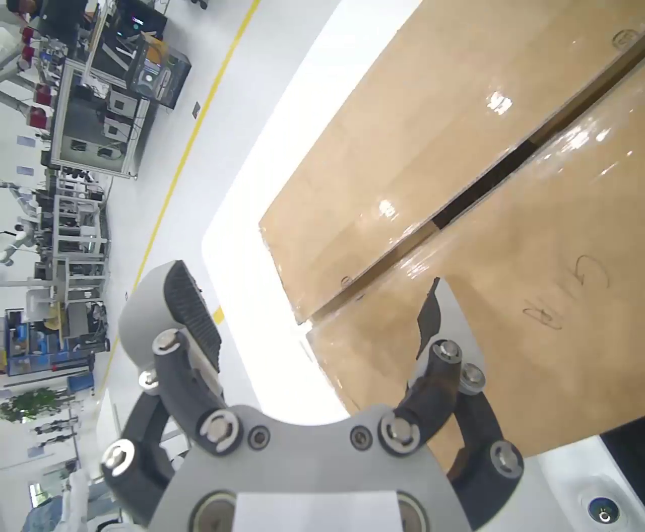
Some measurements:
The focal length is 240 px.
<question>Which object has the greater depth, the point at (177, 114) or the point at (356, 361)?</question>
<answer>The point at (177, 114)</answer>
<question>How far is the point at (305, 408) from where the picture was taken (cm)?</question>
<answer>41.8 cm</answer>
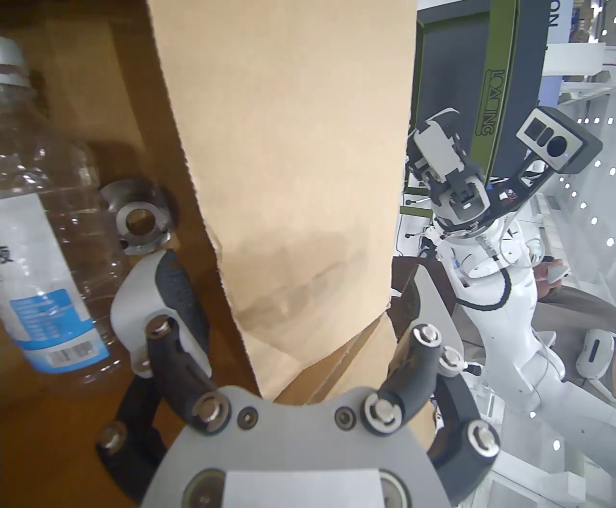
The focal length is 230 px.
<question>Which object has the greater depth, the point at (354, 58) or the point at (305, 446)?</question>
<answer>The point at (354, 58)</answer>
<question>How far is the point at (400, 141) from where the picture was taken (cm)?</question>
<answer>12.7 cm</answer>
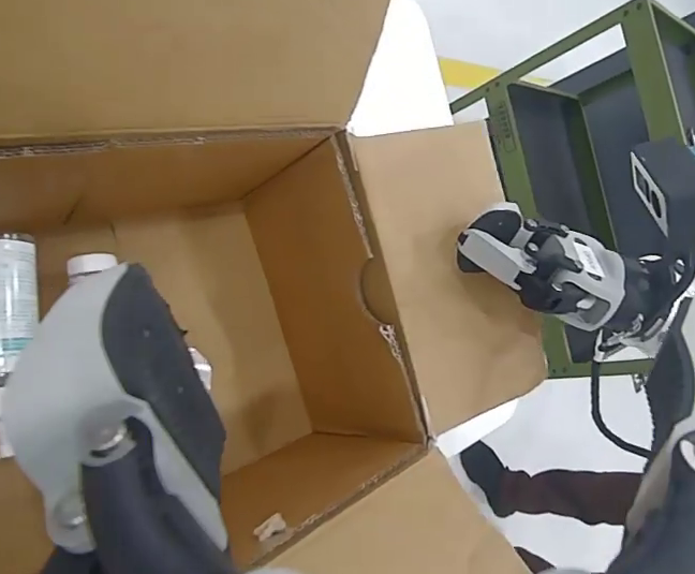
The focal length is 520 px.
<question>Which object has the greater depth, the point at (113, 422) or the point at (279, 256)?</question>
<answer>The point at (279, 256)</answer>
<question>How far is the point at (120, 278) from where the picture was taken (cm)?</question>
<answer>10.2 cm</answer>
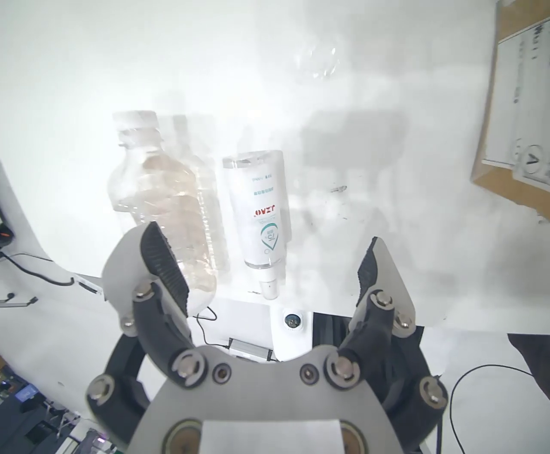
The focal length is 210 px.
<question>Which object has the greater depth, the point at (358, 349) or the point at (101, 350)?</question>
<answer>The point at (101, 350)</answer>
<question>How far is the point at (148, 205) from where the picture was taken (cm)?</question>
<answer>15.8 cm</answer>
